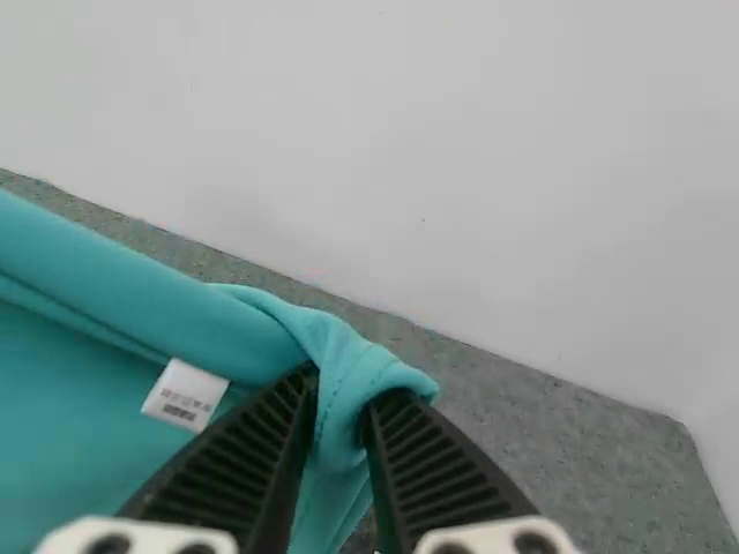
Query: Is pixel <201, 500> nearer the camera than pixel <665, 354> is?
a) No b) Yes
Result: b)
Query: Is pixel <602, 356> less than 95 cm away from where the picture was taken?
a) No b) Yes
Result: b)
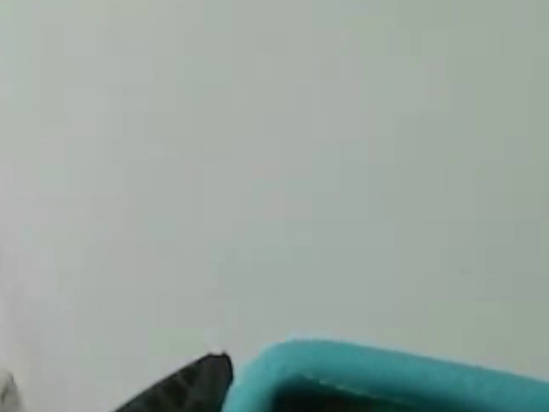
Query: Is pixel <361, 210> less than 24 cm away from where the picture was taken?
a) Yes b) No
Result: b)
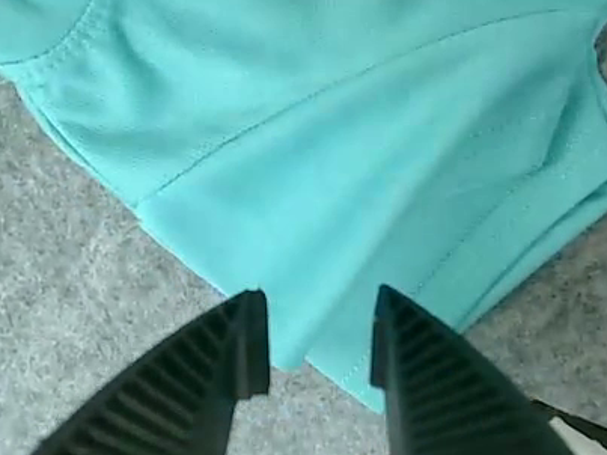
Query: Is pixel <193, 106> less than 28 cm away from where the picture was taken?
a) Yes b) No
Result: a)
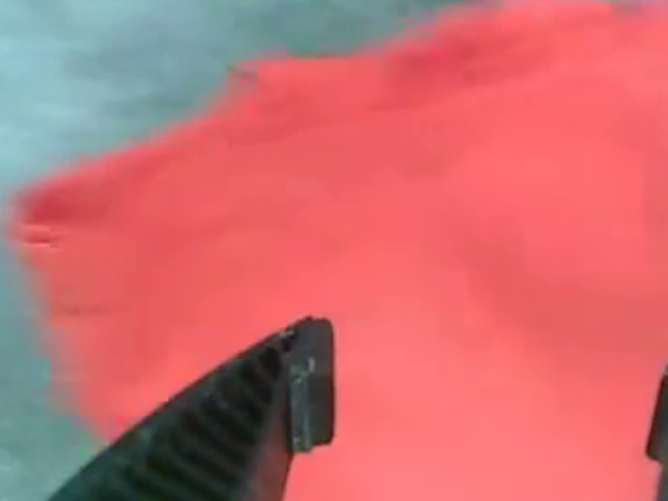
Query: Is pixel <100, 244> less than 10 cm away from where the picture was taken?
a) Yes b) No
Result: b)
